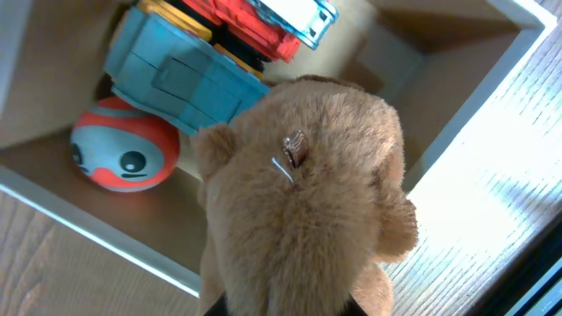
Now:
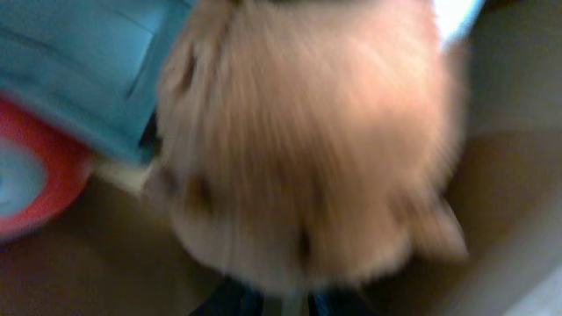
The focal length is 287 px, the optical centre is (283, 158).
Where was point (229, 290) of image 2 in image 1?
on the gripper
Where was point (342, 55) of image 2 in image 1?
out of view
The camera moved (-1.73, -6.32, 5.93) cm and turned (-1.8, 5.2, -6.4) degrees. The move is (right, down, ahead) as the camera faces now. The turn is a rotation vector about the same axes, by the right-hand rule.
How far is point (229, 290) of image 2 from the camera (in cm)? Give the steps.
In image 1: it moves with the camera, so can't triangulate
Depth by eye ≈ 6.6 cm
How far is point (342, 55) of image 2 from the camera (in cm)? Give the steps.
In image 1: out of view, so can't triangulate
Depth by eye ≈ 6.1 cm
